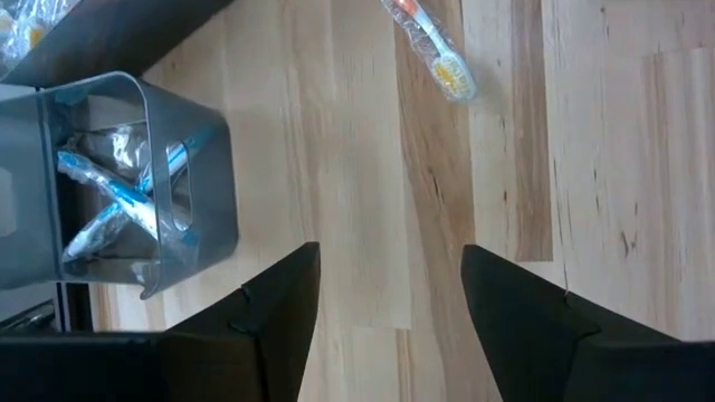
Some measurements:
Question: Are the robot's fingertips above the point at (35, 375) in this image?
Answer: Yes.

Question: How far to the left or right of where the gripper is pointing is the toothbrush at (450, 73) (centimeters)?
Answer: Approximately 4.5 centimeters to the right.

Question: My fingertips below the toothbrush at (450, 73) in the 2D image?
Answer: Yes.

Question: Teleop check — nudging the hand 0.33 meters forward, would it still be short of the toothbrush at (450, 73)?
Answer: no

